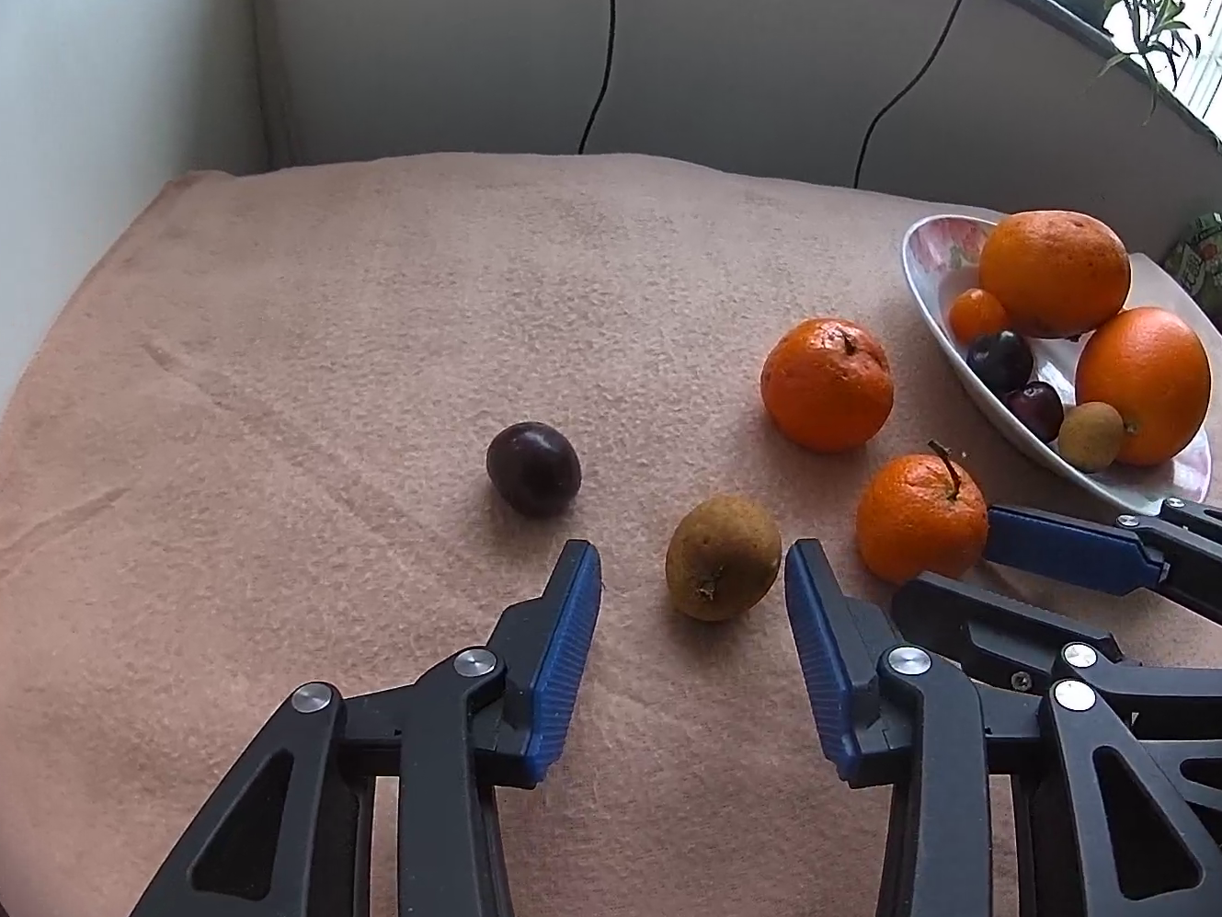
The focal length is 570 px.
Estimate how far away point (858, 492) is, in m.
0.166
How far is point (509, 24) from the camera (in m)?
0.309
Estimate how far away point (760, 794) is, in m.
0.102
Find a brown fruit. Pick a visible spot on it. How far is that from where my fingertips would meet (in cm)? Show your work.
Where the fingertips would meet: pixel (695, 557), depth ≈ 13.1 cm
Brown fruit: pixel (725, 569), depth ≈ 12.0 cm
Ahead = object depth - fingertip depth = 12.0 - 13.1 = -1.1 cm
Right of the fingertips ≈ 0.6 cm
Down from the fingertips ≈ 0.0 cm
Distance = √(ahead² + right² + down²) = √((-1.1)² + 0.6² + 0.0²) = 1.3 cm
